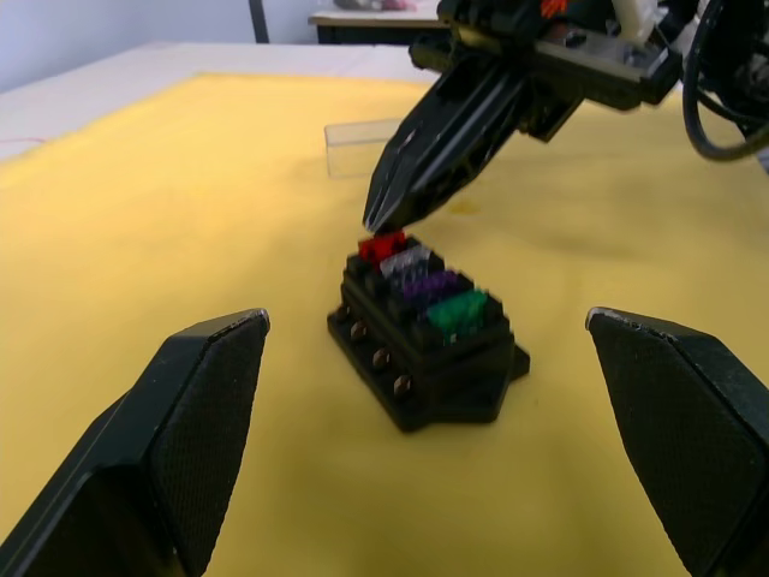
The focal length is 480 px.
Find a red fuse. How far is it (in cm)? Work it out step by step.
Position in the image: (375, 249)
Edge pixels: (361, 255), (406, 241)
Size in pixels = √((406 - 361)² + (255 - 241)²) = 47 px
Real size ≈ 1.8 cm
Distance = focal length × real size / size in pixels = 480 × 1.8 / 47 = 18.4 cm
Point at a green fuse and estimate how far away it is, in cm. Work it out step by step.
Position in the image: (458, 315)
Edge pixels: (435, 326), (485, 306)
Size in pixels = √((485 - 435)² + (326 - 306)²) = 54 px
Real size ≈ 1.8 cm
Distance = focal length × real size / size in pixels = 480 × 1.8 / 54 = 16.0 cm
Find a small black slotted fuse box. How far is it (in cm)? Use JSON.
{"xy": [428, 339], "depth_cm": 14.4}
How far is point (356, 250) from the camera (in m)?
0.23
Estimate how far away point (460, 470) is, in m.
0.14
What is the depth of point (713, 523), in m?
0.06
